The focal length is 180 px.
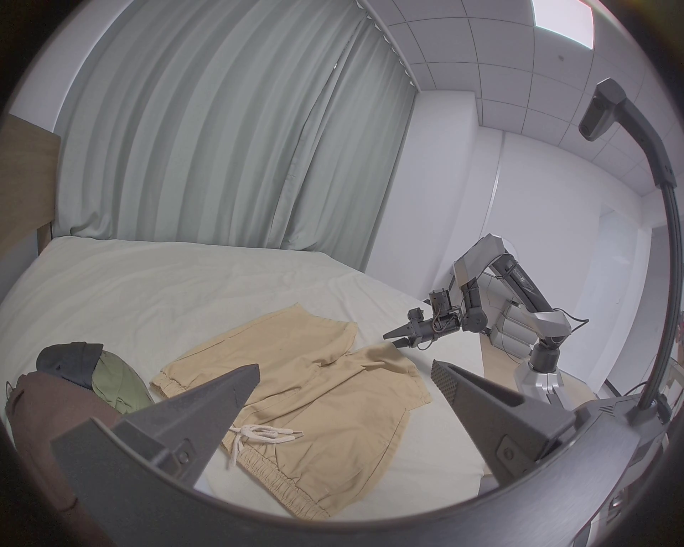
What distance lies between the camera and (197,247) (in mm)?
862

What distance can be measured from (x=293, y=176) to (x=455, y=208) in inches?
78.11

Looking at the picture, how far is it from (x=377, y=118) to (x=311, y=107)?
845 mm

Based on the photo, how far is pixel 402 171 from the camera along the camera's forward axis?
2.086 meters

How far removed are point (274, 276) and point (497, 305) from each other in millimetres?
2840

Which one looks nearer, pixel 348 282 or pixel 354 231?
pixel 348 282

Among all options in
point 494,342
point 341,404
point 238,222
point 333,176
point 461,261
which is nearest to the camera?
point 341,404

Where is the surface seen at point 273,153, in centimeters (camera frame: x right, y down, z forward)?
(-45.6, -80.6, 105.7)

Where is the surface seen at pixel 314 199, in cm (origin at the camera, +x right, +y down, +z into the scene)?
(-22.5, -61.8, 146.5)

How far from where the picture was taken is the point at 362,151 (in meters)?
1.618

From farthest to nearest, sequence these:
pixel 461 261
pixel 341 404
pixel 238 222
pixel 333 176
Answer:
pixel 333 176 → pixel 238 222 → pixel 461 261 → pixel 341 404

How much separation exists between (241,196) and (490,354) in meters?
2.831

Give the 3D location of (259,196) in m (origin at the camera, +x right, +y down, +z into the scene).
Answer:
(-0.564, -0.529, 1.145)

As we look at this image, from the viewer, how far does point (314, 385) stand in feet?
1.025

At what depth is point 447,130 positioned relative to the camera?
173.5 centimetres

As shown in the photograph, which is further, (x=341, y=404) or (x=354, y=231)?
(x=354, y=231)

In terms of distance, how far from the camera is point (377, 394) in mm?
339

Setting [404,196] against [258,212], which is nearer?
[258,212]

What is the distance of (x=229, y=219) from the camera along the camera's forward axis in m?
1.034

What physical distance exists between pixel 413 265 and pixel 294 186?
161.8 cm

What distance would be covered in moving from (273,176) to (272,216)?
0.289 metres

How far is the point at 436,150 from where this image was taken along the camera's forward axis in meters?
1.852

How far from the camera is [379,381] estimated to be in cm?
38.3
